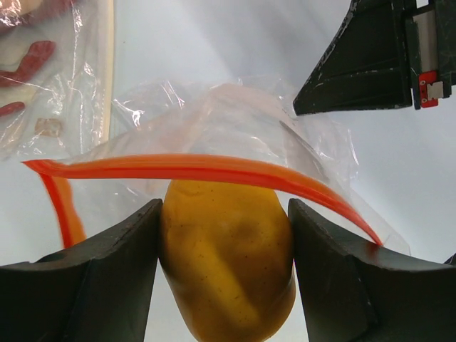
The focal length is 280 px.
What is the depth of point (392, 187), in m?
0.27
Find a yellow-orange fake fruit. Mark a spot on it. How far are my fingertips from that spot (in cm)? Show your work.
Where the fingertips would meet: at (224, 203), depth: about 14.9 cm
Yellow-orange fake fruit: at (226, 236), depth: about 10.5 cm
Forward = object depth - fingertip depth = 10.5 - 14.9 = -4.4 cm
Right of the fingertips: about 0.1 cm
Down from the fingertips: about 0.7 cm
Straight-line distance = sqrt(forward^2 + right^2 + down^2) = sqrt((-4.4)^2 + 0.1^2 + 0.7^2) = 4.5 cm
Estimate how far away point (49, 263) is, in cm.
6.7
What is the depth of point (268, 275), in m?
0.11
